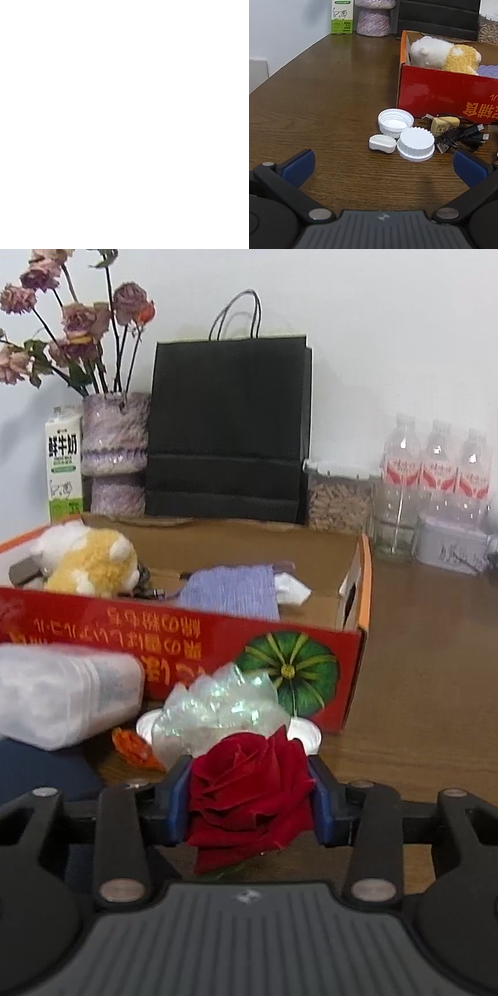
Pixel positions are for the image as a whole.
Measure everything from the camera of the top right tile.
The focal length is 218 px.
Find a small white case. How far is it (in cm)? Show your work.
Location: (382, 142)
Edge pixels: (368, 140), (395, 146)
Size in pixels = sqrt((395 - 368)^2 + (146 - 140)^2) = 28 px
True size ≈ 2.8 cm
Depth = focal length * true size / size in pixels = 218 * 2.8 / 28 = 21.8 cm
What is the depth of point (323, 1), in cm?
74.7
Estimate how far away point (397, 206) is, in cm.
16.7
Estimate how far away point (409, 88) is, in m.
0.26
